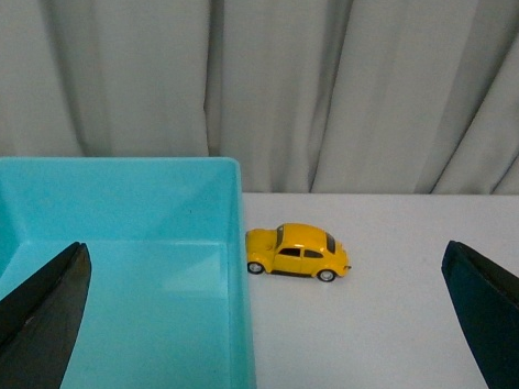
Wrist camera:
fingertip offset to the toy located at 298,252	3 inches right, 9 inches down and 9 inches forward.
